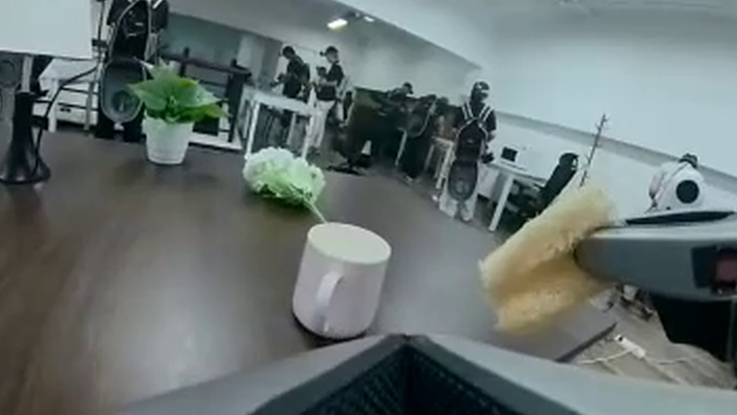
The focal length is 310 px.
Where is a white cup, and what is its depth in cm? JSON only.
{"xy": [344, 263], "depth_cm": 26.2}
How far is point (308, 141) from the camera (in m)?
3.978
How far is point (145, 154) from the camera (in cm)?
60.9
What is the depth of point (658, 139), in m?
2.852
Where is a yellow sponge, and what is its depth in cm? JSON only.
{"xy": [534, 281], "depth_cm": 18.2}
